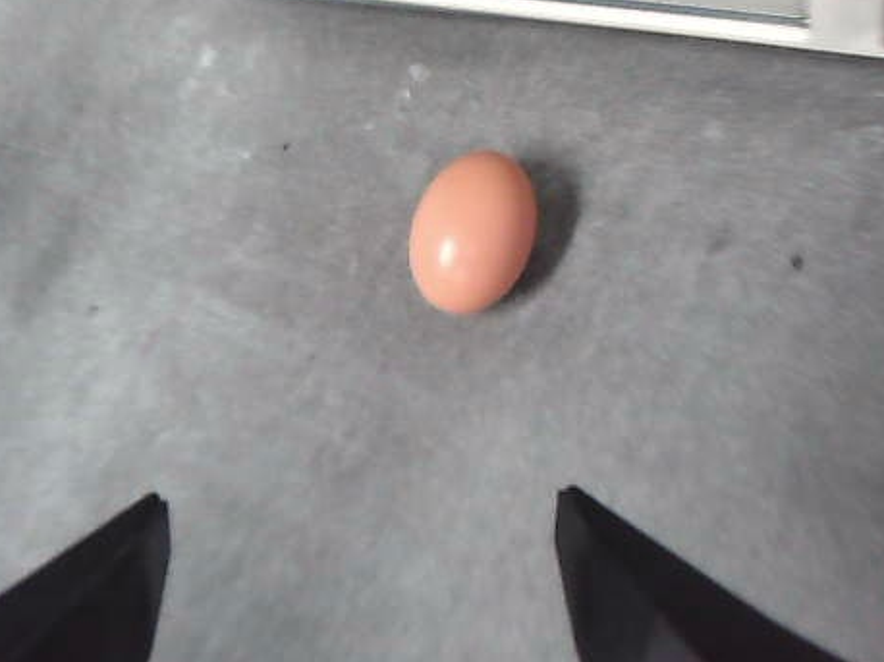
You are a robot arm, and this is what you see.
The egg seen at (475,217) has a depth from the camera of 11.5 in.
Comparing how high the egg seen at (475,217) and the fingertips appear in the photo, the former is higher.
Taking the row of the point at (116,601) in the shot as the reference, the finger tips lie above it.
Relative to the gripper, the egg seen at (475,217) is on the right.
